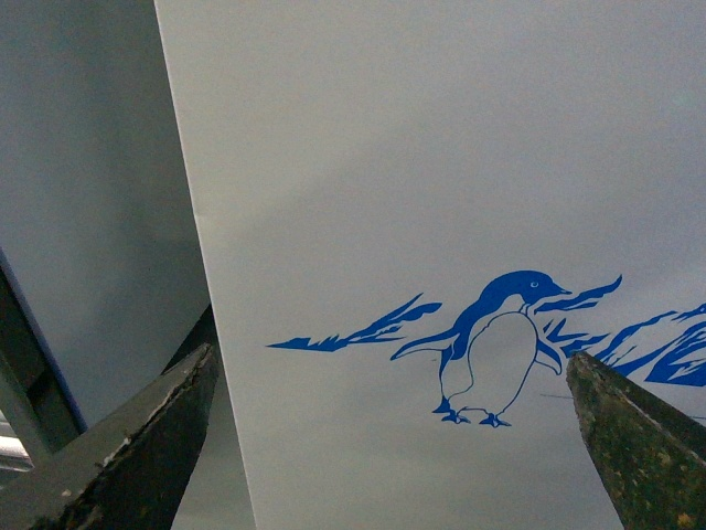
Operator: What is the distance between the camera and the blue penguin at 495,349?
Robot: approx. 26.6 centimeters
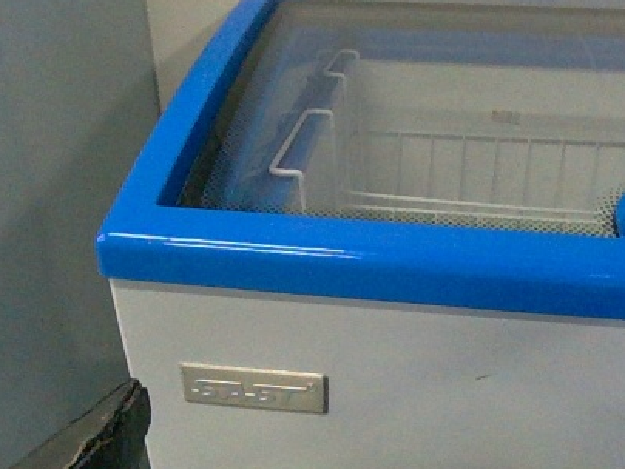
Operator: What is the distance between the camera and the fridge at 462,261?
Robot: approx. 24.1 centimeters
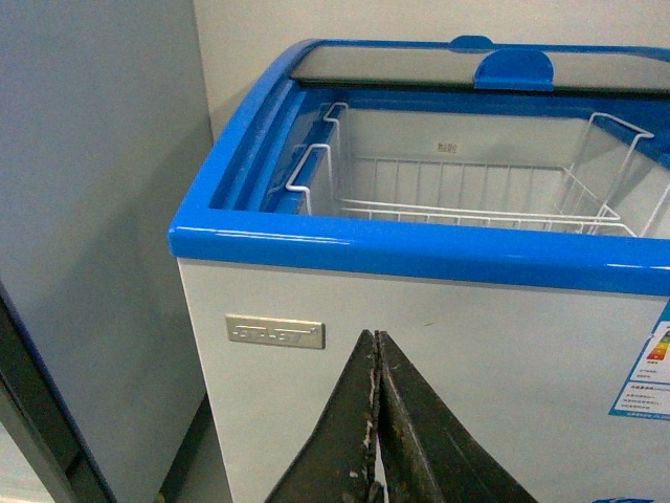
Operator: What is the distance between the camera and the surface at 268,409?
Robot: approx. 33.5 centimeters
